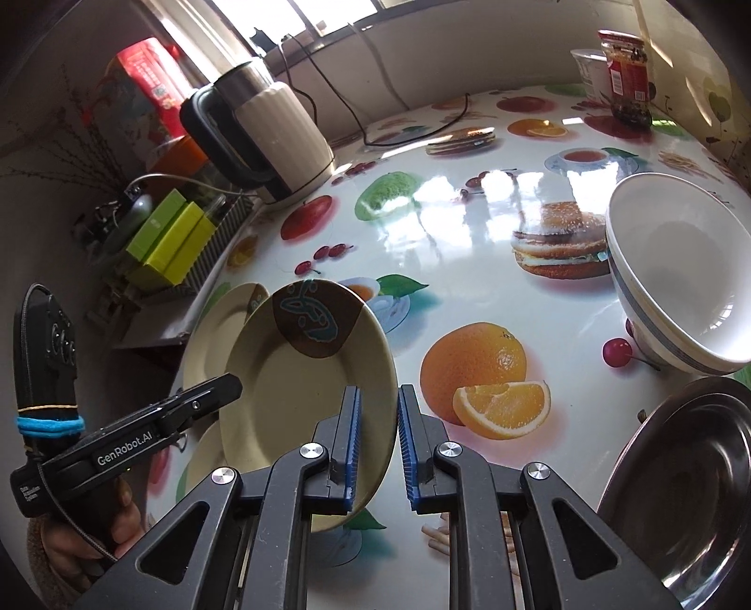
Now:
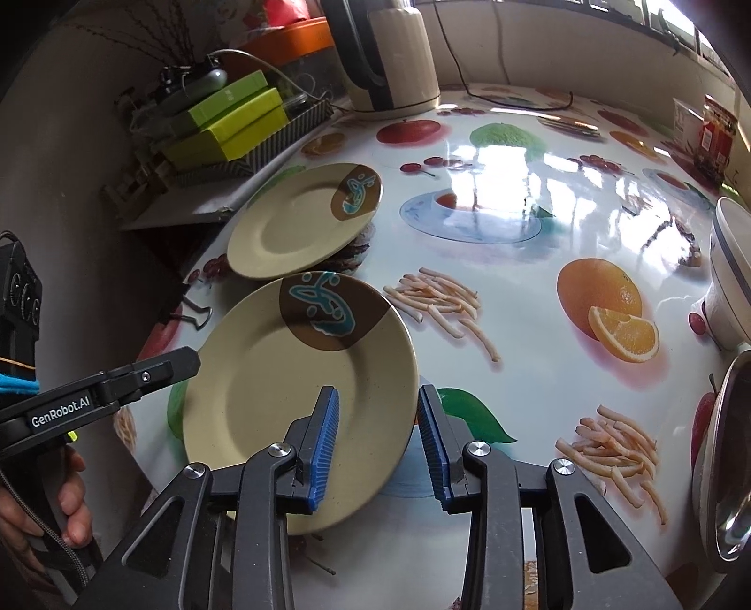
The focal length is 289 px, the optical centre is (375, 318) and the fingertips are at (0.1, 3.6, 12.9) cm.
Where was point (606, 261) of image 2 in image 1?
[483, 323]
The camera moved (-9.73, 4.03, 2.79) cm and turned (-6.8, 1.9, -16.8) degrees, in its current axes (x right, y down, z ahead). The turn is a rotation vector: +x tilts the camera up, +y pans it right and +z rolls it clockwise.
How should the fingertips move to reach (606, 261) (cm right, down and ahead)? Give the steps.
In image 1: (483, 323)
Lens distortion: too large to triangulate
Depth ≈ 14.9 cm
Right of the camera ≈ 16.0 cm
Down from the camera ≈ -3.9 cm
From the fingertips = (right, down, depth) − fingertips = (16.0, -3.9, 14.9) − (0.1, 3.6, 12.9) = (15.9, -7.5, 2.0) cm
Between the fingers? no
